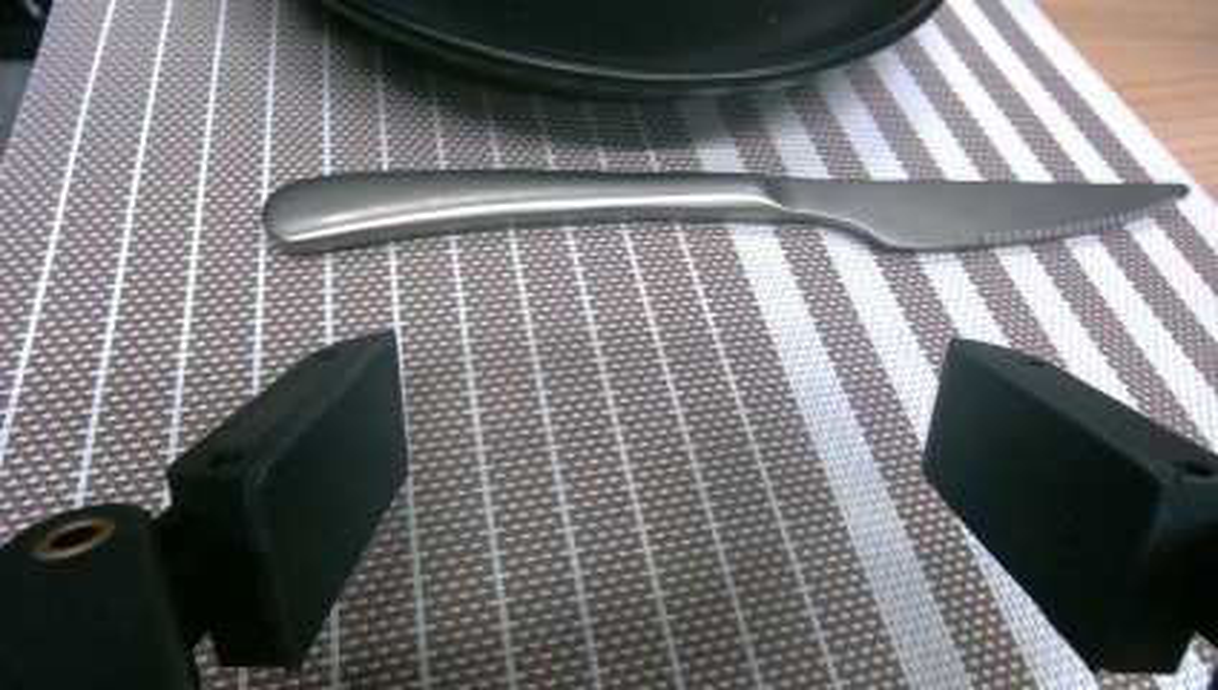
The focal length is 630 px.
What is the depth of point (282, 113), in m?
0.148
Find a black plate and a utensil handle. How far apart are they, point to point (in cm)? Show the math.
Black plate: at (636, 64), depth ≈ 13.7 cm
Utensil handle: at (337, 211), depth ≈ 13.3 cm
Difference in the image plane ≈ 7.2 cm
Depth difference = 13.7 − 13.3 = 0.4 cm
Straight-line distance = √(difference in the image plane² + depth difference²) = √(7.2² + 0.4²) = 7.2 cm
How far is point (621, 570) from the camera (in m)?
0.106
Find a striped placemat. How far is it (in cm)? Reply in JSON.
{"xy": [670, 524], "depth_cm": 11.1}
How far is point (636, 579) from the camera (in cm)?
10.6
